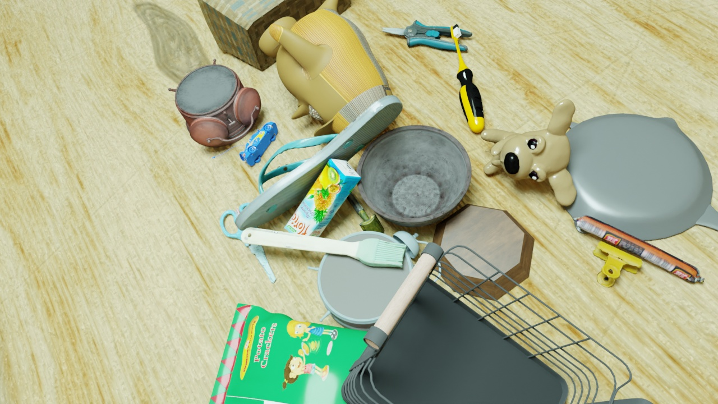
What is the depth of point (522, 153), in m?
0.609
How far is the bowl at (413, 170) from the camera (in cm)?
68.0
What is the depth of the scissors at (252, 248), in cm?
71.2
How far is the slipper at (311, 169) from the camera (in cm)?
68.1
